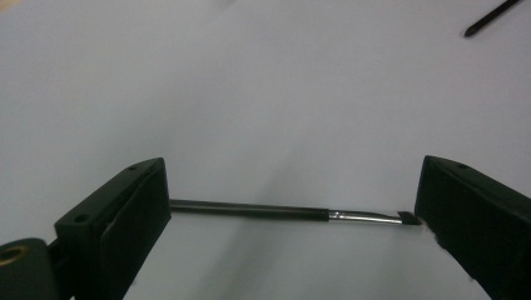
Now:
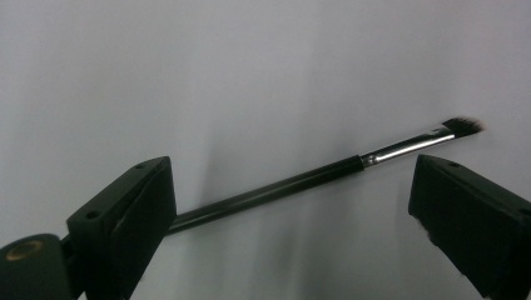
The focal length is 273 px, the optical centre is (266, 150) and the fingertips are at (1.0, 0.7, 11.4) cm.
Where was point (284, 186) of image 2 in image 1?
[261, 209]
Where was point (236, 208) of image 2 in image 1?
[215, 210]
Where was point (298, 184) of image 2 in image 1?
[272, 212]
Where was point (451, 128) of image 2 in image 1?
[402, 217]
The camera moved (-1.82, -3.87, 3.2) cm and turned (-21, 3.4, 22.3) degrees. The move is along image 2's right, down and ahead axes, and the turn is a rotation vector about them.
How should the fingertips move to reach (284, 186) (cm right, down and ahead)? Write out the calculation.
Match in image 1: (261, 209)
Lens distortion: small
Corrected for the turn = (261, 209) rotated by (21, -3.4, -22.3) degrees = (248, 111)
Disparity in y = 111 - 186 = -75 px
Pixels from centre = 111 - 150 = -39 px
Depth = (focal length · move down - pixels from centre · move ahead) / disparity = (273 · (-3.87) - (-39) · 3.2) / (-75) = (-1056.51 - (-124.8)) / (-75) = -931.71 / (-75) = 12.4 cm
Right of the camera = (x - centre x) · depth / focal length = (284 - 266) · 12.4 / 273 = 0.8 cm
Down from the camera = (y - centre y) · depth / focal length = (186 - 150) · 12.4 / 273 = 1.6 cm
From the fingertips = (right, down, depth) - fingertips = (0.8, 1.6, 12.4) - (1.0, 0.7, 11.4) = (-0.2, 0.9, 1.0) cm
Between the fingers? maybe
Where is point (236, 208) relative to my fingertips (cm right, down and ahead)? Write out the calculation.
Match in image 1: (215, 210)
Lens distortion: small
Corrected for the turn = (215, 210) rotated by (21, -3.4, -22.3) degrees = (207, 129)
Disparity in y = 129 - 208 = -79 px
Pixels from centre = 129 - 150 = -21 px
Depth = (focal length · move down - pixels from centre · move ahead) / disparity = (273 · (-3.87) - (-21) · 3.2) / (-79) = (-1056.51 - (-67.2)) / (-79) = -989.31 / (-79) = 12.5 cm
Right of the camera = (x - centre x) · depth / focal length = (236 - 266) · 12.5 / 273 = -1.4 cm
Down from the camera = (y - centre y) · depth / focal length = (208 - 150) · 12.5 / 273 = 2.7 cm
From the fingertips = (right, down, depth) - fingertips = (-1.4, 2.7, 12.5) - (1.0, 0.7, 11.4) = (-2.4, 2.0, 1.1) cm
Between the fingers? no
